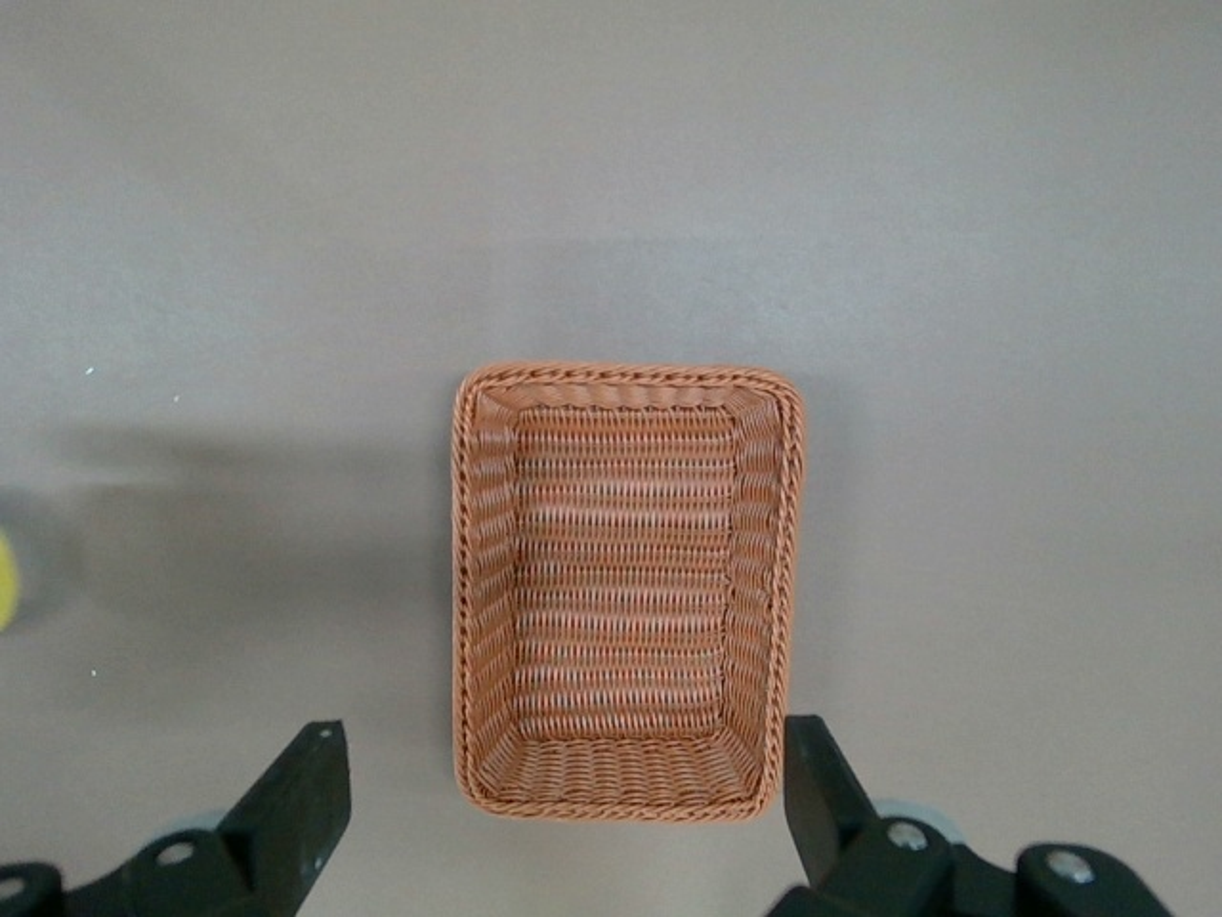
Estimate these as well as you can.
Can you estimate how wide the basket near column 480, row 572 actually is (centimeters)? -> 24.3 cm
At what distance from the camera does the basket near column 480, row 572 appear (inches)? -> 21.3 in
